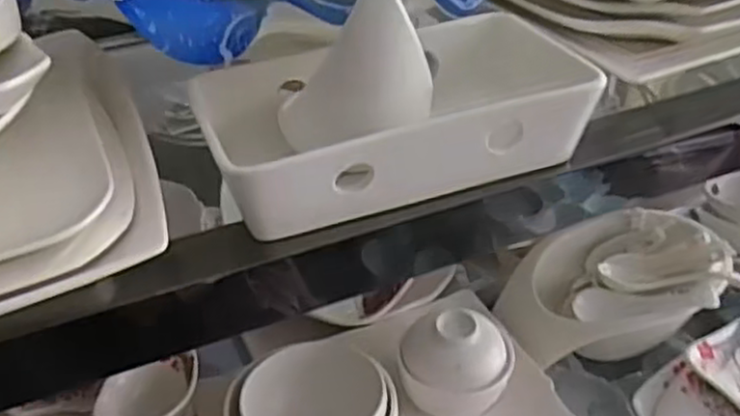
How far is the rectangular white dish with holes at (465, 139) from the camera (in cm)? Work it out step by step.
Endpoints: (215, 162), (606, 76)
True size ≈ 26.1 cm
Apparent size = sqrt((606 - 215)^2 + (162 - 76)^2) = 400 px
Focal length ≈ 730 px
Distance from the camera = focal length * true size / apparent size = 730 * 26.1 / 400 = 47.6 cm
